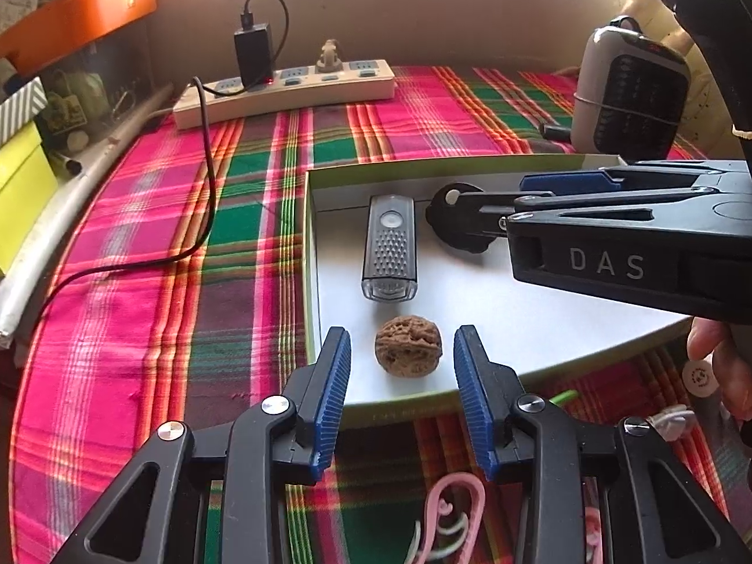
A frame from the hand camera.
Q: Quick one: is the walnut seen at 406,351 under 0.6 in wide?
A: Nope.
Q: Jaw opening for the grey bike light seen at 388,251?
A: Around 2.6 cm across.
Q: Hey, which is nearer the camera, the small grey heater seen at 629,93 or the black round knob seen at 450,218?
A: the black round knob
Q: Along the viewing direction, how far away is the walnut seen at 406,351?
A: The camera is 14.5 cm from the walnut seen at 406,351.
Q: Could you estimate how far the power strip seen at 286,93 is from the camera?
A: I'd say 34.1 cm.
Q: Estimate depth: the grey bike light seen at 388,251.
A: Estimated at 18.2 cm.
